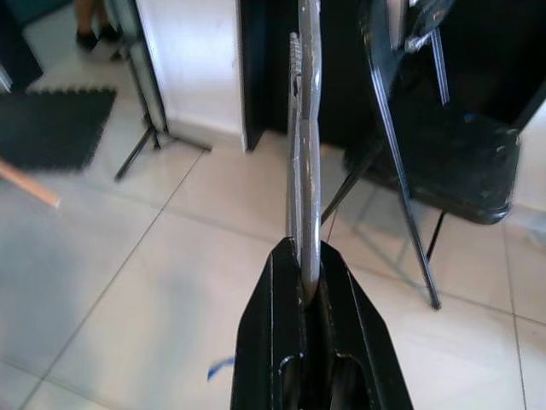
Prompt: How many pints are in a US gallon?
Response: 8 pints

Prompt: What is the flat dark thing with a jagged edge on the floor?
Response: a foam floor mat

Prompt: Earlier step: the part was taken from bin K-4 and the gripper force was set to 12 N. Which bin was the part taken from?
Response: The part was taken from bin K-4.

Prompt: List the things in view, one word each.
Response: gripper, tool, chair, mat, floor, wall, shoes

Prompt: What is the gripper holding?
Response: a grey metal tool

Prompt: The folding chair near (461,145) and point (386,333): which one is nearer to the camera? Answer in a sentence.
Response: Pretty sure it's point (386,333).

